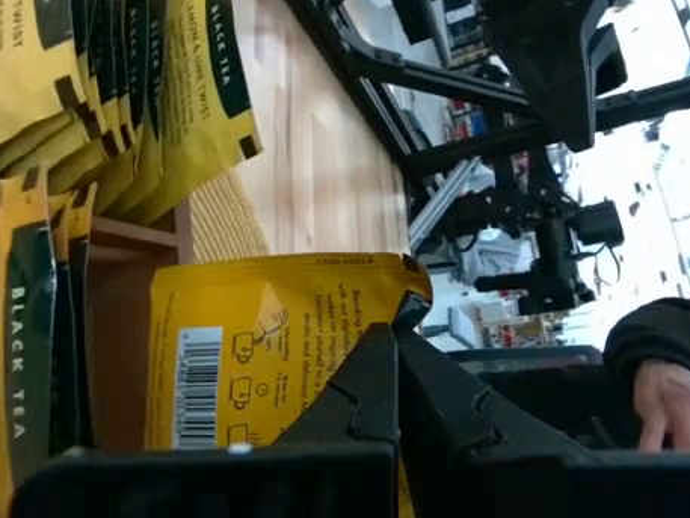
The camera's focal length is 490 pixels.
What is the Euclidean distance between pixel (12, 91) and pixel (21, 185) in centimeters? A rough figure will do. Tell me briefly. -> It's about 2 centimeters.
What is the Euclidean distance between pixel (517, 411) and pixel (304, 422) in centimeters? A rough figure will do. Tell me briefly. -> It's about 3 centimeters.
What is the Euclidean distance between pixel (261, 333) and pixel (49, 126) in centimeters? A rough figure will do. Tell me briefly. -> It's about 6 centimeters.
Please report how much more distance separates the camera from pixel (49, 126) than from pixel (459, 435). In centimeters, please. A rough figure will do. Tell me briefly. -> Something like 3 centimeters.
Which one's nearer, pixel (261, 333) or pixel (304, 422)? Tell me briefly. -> I'd say pixel (304, 422).
